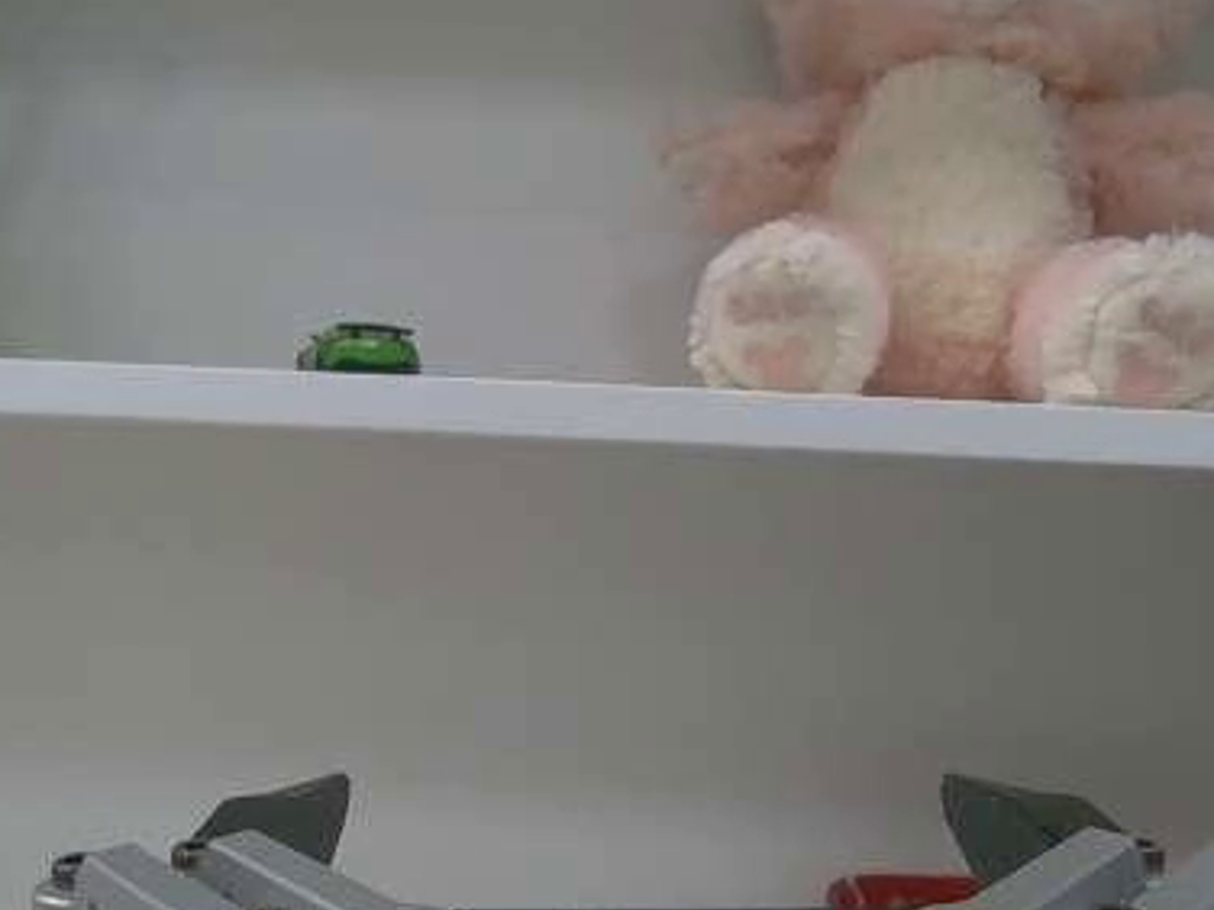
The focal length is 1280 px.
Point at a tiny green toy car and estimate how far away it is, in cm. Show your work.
Location: (360, 350)
Opposite edges: (301, 348), (418, 348)
Apparent size = 418 - 301 = 117 px
Physical size ≈ 4.5 cm
Distance from the camera = focal length * physical size / apparent size = 1280 * 4.5 / 117 = 49.2 cm
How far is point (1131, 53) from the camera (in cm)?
53.5
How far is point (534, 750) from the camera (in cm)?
65.9
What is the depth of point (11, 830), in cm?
67.2
